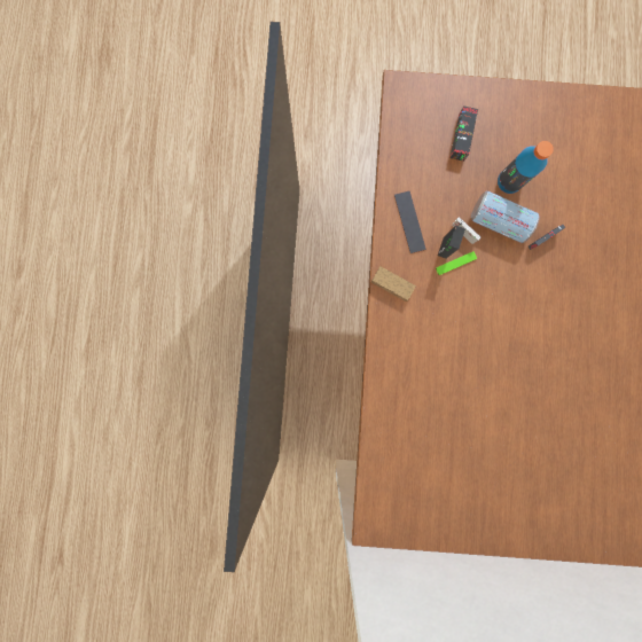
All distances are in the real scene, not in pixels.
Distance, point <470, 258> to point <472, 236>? ~48 mm.
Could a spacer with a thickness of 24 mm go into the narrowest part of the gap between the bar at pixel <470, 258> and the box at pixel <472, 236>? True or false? False.
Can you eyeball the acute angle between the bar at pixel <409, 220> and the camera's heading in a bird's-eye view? ~16 degrees.
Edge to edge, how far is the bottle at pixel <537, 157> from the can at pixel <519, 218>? ~31 mm.
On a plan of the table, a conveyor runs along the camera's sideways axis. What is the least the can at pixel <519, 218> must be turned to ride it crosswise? ~67 degrees.
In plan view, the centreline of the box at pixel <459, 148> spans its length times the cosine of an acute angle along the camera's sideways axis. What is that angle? ~78 degrees.
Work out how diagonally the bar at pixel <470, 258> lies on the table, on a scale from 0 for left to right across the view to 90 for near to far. ~24 degrees.
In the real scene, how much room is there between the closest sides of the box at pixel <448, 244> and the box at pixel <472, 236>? ~23 mm.
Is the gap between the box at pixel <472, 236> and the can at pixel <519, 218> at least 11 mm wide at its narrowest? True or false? True.
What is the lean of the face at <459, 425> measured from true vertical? ~90 degrees.
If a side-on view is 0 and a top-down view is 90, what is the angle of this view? ~86 degrees.
